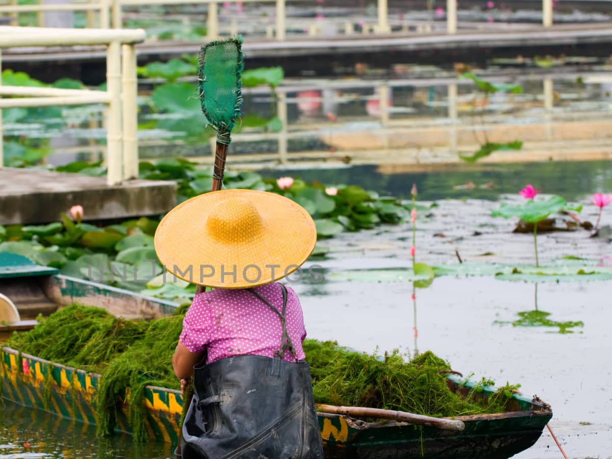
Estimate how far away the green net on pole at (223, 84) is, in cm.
919.5
